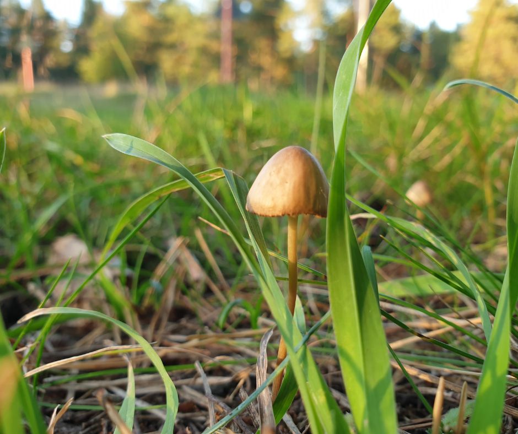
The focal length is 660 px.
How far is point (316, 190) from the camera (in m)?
0.176
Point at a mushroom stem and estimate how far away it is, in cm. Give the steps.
Location: (290, 293)
Opposite edges: (273, 399), (296, 215)
Size in the image = sqrt((296 - 273)^2 + (399 - 215)^2) = 185 px
Real size: about 5.0 cm
Distance from the camera = focal length * real size / size in the image = 660 * 5.0 / 185 = 17.8 cm
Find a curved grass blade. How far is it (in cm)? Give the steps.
Location: (152, 199)
Opposite edges: (101, 255), (218, 168)
Size in the image = sqrt((218 - 101)^2 + (255 - 168)^2) = 146 px
Real size: about 4.2 cm
Distance from the camera = focal length * real size / size in the image = 660 * 4.2 / 146 = 19.0 cm
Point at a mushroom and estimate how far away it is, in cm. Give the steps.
Location: (288, 199)
Opposite edges: (275, 397), (292, 146)
Size in the image = sqrt((292 - 275)^2 + (397 - 146)^2) = 252 px
Real size: about 6.7 cm
Distance from the camera = focal length * real size / size in the image = 660 * 6.7 / 252 = 17.5 cm
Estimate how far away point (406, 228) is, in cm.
19.9
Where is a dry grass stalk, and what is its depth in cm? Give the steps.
Location: (83, 356)
Opposite edges: (23, 375), (139, 345)
Size in the image = sqrt((139 - 23)^2 + (375 - 345)^2) = 120 px
Real size: about 3.3 cm
Distance from the camera = focal length * real size / size in the image = 660 * 3.3 / 120 = 18.1 cm
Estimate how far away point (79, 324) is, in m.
0.286
